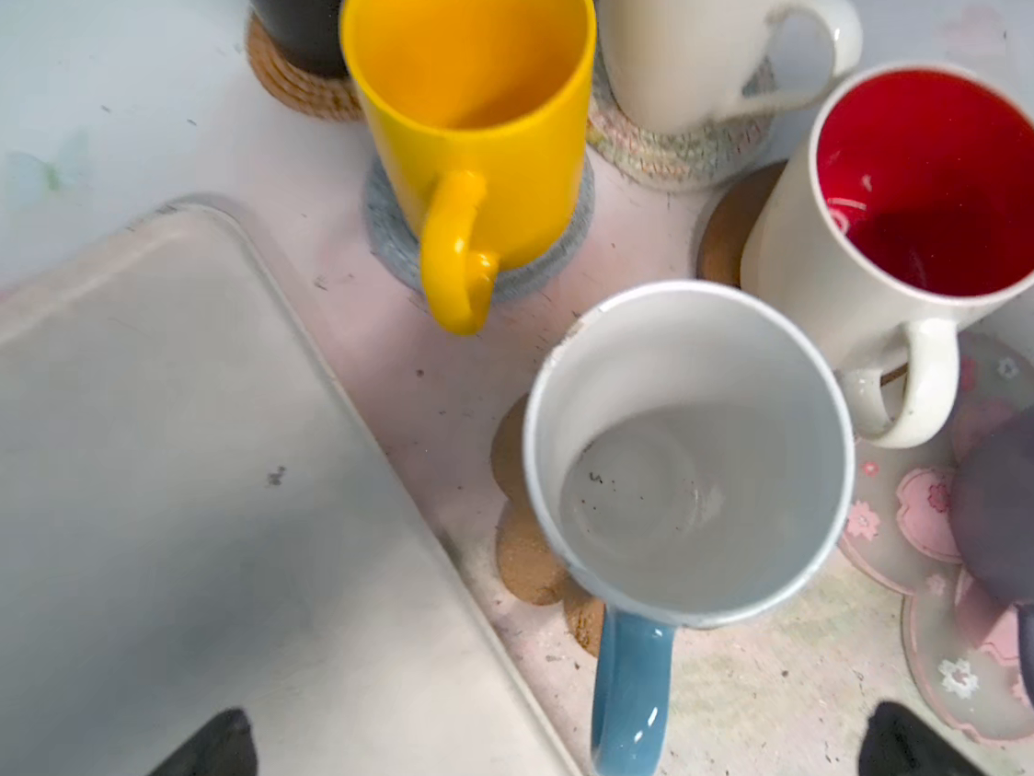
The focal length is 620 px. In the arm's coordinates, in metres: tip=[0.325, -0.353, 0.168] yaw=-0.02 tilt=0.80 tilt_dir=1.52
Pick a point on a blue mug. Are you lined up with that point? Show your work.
Blue mug: at (649, 383)
Where the gripper would land if lowered vertically: (537, 656)
Error right in the image: about 0.037 m
Error up in the image: about 0.085 m
Image right, in the arm's axes = (cos(yaw), sin(yaw)) = (cos(-0.02), sin(-0.02)) = (1.000, -0.020)
Image up, in the arm's axes = (-sin(yaw), cos(yaw)) = (0.020, 1.000)
Move = error right * image right + error up * image up = 0.037 * (1.000, -0.020) + 0.085 * (0.020, 1.000) = (0.039, 0.084) m
Target = tip + move = (0.325, -0.353) + (0.039, 0.084) = (0.364, -0.269) m
Distance to move = sqrt(0.039^2 + 0.084^2) = 0.093 m
Lined up (within 0.02 m)? 0.093 >= 0.02, so no
